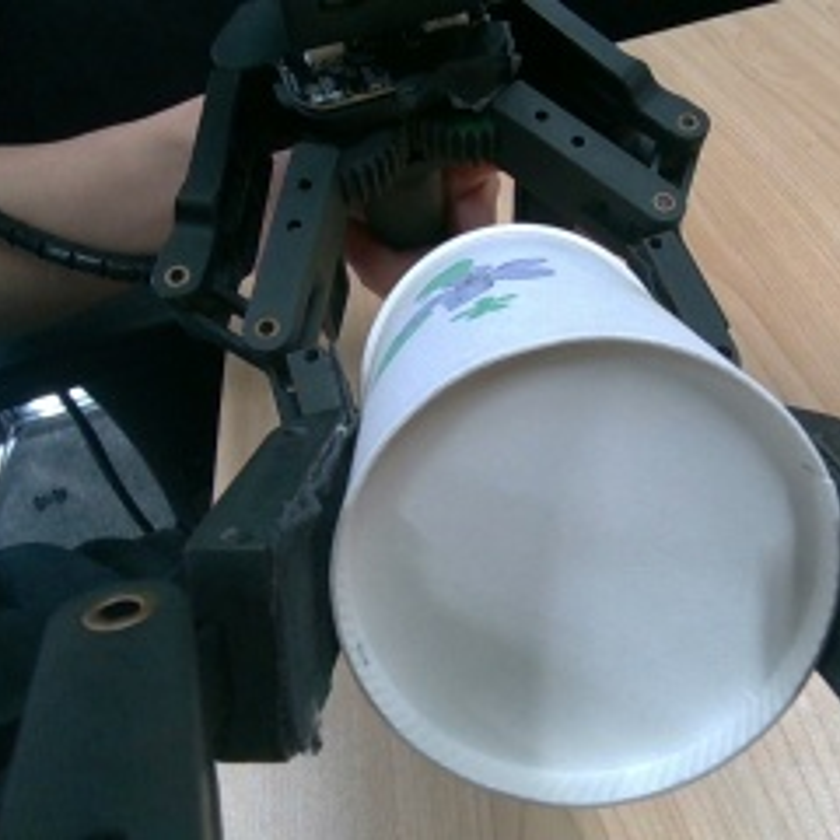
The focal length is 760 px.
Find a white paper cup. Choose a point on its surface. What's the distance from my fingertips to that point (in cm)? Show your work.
Where the fingertips would meet: at (555, 463), depth ≈ 11.2 cm
White paper cup: at (586, 551), depth ≈ 7.9 cm
Ahead = object depth - fingertip depth = 7.9 - 11.2 = -3.3 cm
Right of the fingertips ≈ 0.1 cm
Down from the fingertips ≈ 0.7 cm
Straight-line distance = sqrt(ahead^2 + right^2 + down^2) = sqrt((-3.3)^2 + 0.1^2 + 0.7^2) = 3.4 cm
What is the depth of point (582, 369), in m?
0.074
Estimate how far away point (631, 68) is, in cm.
17.1
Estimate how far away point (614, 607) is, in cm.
8.0
